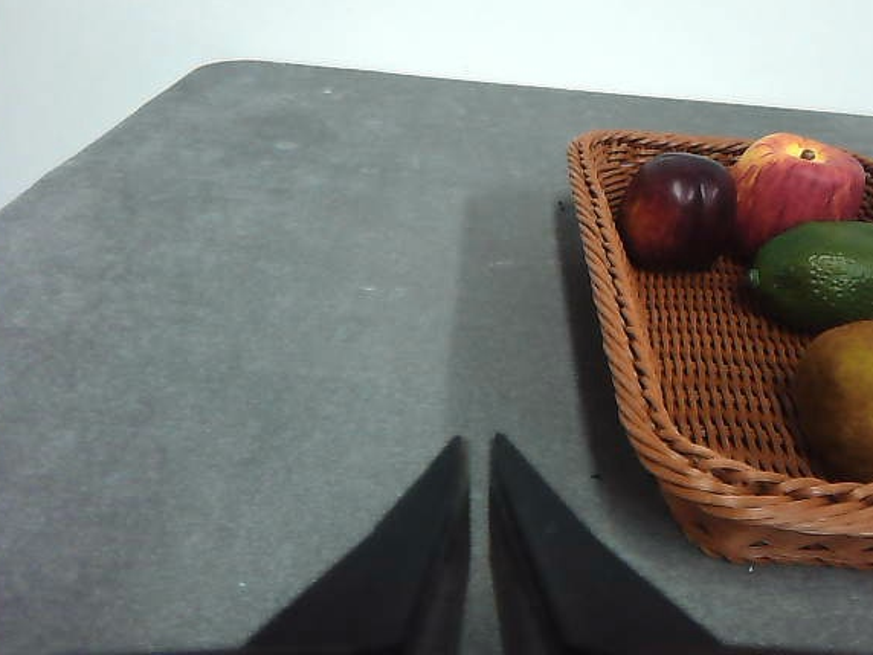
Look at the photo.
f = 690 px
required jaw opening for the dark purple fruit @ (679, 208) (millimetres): 62
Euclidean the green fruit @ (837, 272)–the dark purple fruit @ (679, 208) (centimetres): 8.0
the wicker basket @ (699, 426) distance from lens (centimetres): 28.8
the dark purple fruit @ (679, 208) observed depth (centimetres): 36.3
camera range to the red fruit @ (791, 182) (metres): 0.365
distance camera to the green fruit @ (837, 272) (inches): 12.8
